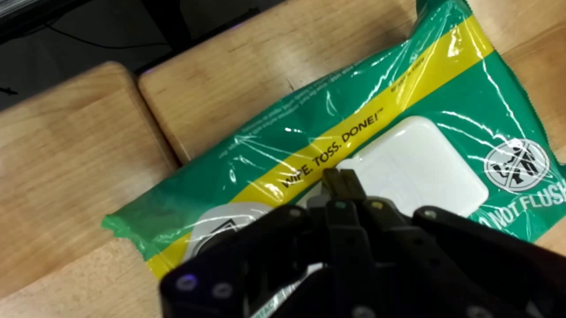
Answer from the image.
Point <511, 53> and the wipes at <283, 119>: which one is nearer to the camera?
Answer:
The wipes at <283, 119>.
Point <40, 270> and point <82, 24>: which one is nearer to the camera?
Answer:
Point <40, 270>.
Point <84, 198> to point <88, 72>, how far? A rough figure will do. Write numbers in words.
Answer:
Seventy-five millimetres.
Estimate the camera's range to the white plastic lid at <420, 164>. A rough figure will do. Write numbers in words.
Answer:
One hundred seventy-two millimetres.
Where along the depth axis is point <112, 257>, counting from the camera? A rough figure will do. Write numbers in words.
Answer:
One hundred ninety-five millimetres.
